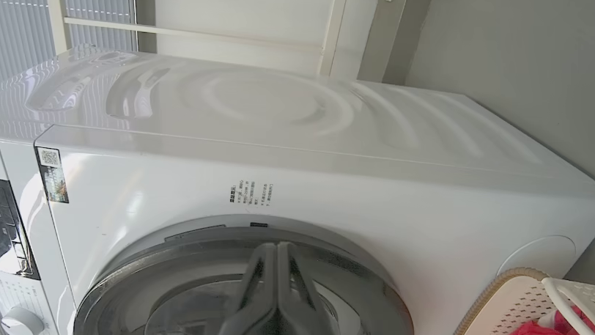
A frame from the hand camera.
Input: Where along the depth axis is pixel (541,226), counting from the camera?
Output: 453 millimetres
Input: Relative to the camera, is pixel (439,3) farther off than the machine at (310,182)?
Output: Yes
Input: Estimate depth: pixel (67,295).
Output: 456 millimetres
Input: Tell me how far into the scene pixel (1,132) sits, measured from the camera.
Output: 388 millimetres
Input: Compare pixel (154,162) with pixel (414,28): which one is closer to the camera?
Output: Pixel (154,162)
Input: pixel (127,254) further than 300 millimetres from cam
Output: Yes
